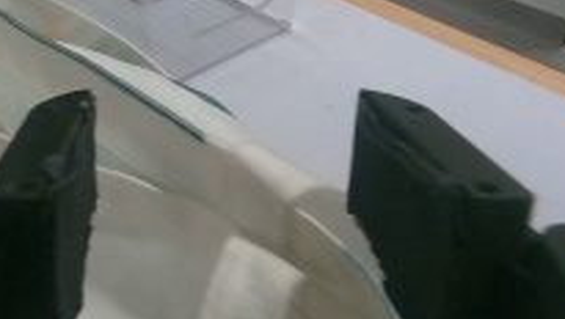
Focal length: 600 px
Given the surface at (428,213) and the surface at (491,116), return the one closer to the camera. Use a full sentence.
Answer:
In the depth comparison of the surface at (428,213) and the surface at (491,116), the closer one is the surface at (428,213).
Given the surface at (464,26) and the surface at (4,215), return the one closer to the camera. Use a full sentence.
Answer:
In the depth comparison of the surface at (464,26) and the surface at (4,215), the closer one is the surface at (4,215).
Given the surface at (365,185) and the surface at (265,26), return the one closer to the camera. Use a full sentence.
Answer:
In the depth comparison of the surface at (365,185) and the surface at (265,26), the closer one is the surface at (365,185).
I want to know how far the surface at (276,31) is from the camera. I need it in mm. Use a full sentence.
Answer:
The surface at (276,31) has a depth from the camera of 486 mm.
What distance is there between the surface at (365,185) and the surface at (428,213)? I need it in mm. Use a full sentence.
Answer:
The Euclidean distance from the surface at (365,185) to the surface at (428,213) measures 17 mm.
